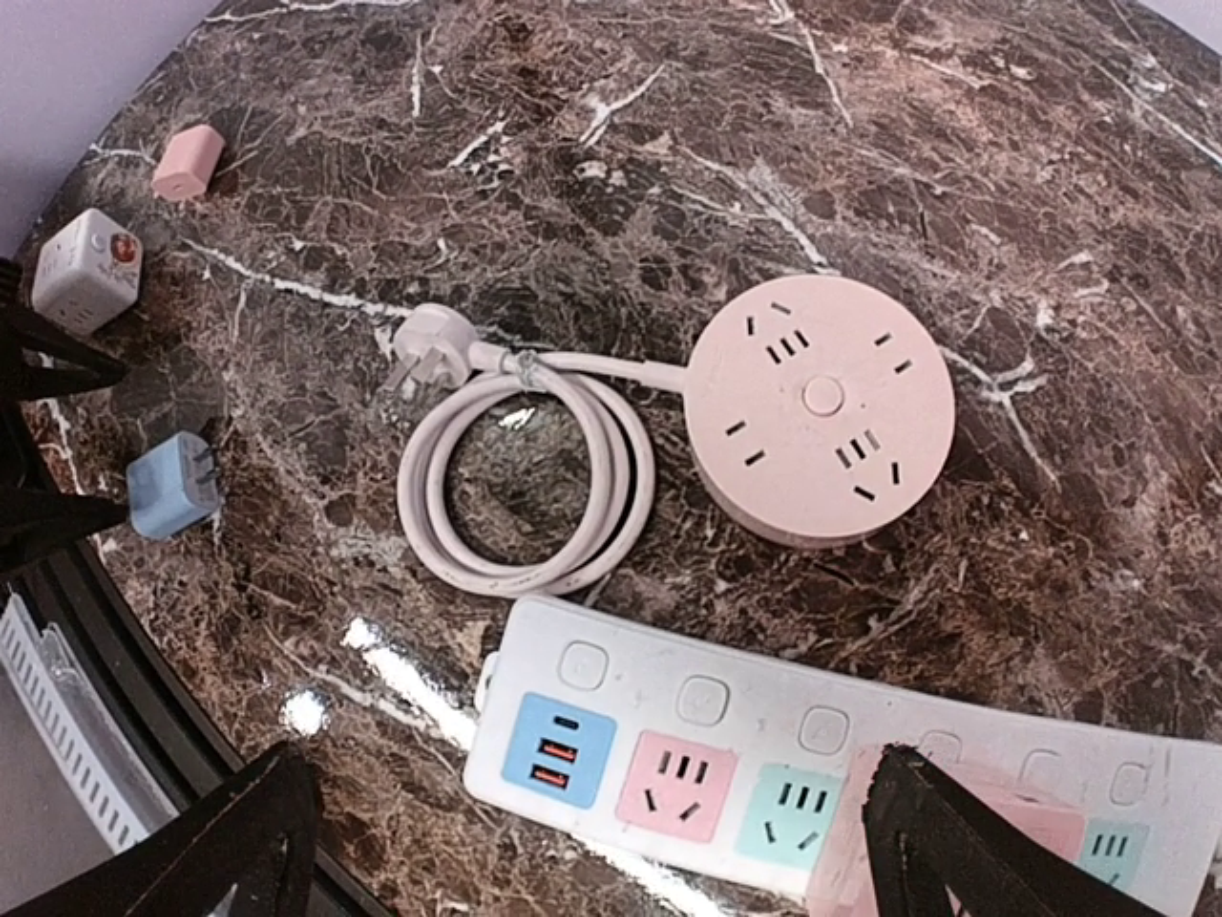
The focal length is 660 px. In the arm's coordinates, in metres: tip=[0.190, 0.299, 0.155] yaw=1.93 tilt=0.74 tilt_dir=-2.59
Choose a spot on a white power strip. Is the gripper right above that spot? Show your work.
White power strip: pixel (697, 755)
Going straight down, the gripper lands at: (659, 714)
Error right in the image ≈ 0.013 m
Error up in the image ≈ -0.014 m
Image right, in the arm's axes = (cos(yaw), sin(yaw)) = (cos(1.93), sin(1.93)) = (-0.352, 0.936)
Image up, in the arm's axes = (-sin(yaw), cos(yaw)) = (-0.936, -0.352)
Move = error right × image right + error up × image up = 0.013 × (-0.352, 0.936) + (-0.014) × (-0.936, -0.352) = (0.009, 0.017) m
New position = tip + move = (0.190, 0.299) + (0.009, 0.017) = (0.199, 0.316) m
Length of the move = √(0.009² + 0.017²) = 0.019 m
Lined up (within 0.02 m)? 0.019 < 0.02, so yes
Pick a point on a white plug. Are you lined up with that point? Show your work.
White plug: pixel (86, 281)
Going straight down, the gripper lands at: (659, 714)
Error right in the image ≈ -0.336 m
Error up in the image ≈ 0.218 m
Image right, in the arm's axes = (cos(yaw), sin(yaw)) = (cos(1.93), sin(1.93)) = (-0.352, 0.936)
Image up, in the arm's axes = (-sin(yaw), cos(yaw)) = (-0.936, -0.352)
Move = error right × image right + error up × image up = -0.336 × (-0.352, 0.936) + 0.218 × (-0.936, -0.352) = (-0.086, -0.391) m
New position = tip + move = (0.190, 0.299) + (-0.086, -0.391) = (0.104, -0.092) m
Length of the move = √((-0.086)² + (-0.391)²) = 0.400 m
Lined up (within 0.02 m)? 0.400 ≥ 0.02, so no
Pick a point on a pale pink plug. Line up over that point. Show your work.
Pale pink plug: pixel (193, 153)
Going straight down, the gripper lands at: (659, 714)
Error right in the image ≈ -0.288 m
Error up in the image ≈ 0.316 m
Image right, in the arm's axes = (cos(yaw), sin(yaw)) = (cos(1.93), sin(1.93)) = (-0.352, 0.936)
Image up, in the arm's axes = (-sin(yaw), cos(yaw)) = (-0.936, -0.352)
Move = error right × image right + error up × image up = -0.288 × (-0.352, 0.936) + 0.316 × (-0.936, -0.352) = (-0.194, -0.381) m
New position = tip + move = (0.190, 0.299) + (-0.194, -0.381) = (-0.004, -0.082) m
Length of the move = √((-0.194)² + (-0.381)²) = 0.428 m
Already lined up (within 0.02 m)? 0.428 ≥ 0.02, so no
